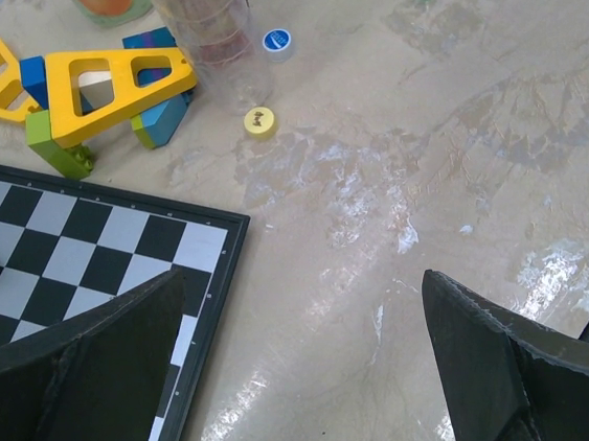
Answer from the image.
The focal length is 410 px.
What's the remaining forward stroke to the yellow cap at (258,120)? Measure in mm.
230 millimeters.
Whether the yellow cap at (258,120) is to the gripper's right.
No.
